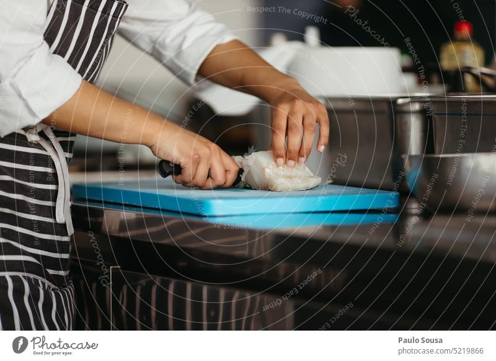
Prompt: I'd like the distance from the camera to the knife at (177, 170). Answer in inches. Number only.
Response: 56.9

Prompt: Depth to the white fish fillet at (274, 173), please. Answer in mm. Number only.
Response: 1470

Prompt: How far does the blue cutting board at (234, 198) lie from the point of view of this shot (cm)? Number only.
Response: 136.9

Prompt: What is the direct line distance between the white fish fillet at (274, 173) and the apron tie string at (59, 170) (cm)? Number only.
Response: 32.4

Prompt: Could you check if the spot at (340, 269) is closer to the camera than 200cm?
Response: Yes.

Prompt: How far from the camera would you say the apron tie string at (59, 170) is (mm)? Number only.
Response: 1418

